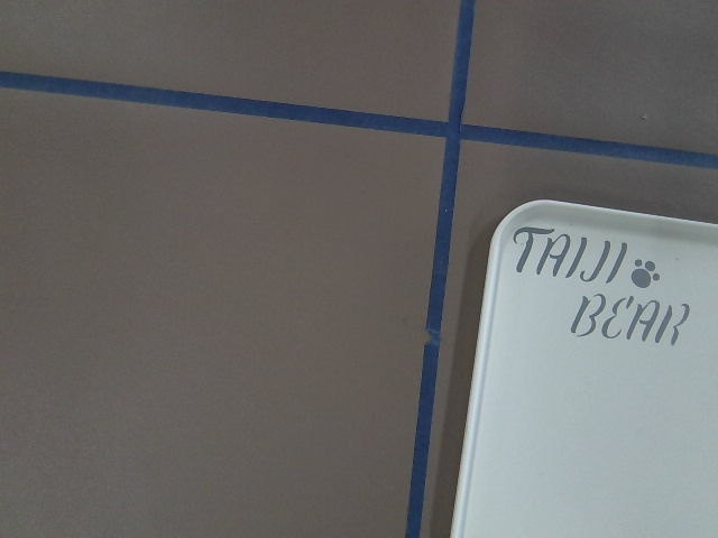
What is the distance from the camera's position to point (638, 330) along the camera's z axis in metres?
0.352

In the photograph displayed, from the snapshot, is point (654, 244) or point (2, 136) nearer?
point (2, 136)

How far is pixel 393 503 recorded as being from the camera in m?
0.348

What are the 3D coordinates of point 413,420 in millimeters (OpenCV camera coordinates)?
(36, 99, 347)

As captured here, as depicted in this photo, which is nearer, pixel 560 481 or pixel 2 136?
pixel 2 136

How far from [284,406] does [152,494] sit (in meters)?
0.103

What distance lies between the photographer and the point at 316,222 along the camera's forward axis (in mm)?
337

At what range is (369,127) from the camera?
0.337m

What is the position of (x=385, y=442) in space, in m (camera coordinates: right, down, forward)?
(0.017, 0.113, 0.346)

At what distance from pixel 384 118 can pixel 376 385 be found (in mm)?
174

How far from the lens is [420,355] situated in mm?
345

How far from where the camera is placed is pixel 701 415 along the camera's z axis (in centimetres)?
35.7

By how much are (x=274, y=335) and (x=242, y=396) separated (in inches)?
1.75

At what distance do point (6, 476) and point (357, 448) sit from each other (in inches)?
8.88

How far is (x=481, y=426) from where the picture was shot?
1.137ft

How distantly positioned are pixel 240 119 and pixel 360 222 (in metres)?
0.100

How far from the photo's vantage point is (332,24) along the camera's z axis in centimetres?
33.2

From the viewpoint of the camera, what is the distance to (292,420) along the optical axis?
342mm

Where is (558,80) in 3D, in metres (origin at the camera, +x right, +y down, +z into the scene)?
(0.131, -0.127, 0.343)

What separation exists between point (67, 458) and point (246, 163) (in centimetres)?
22.2
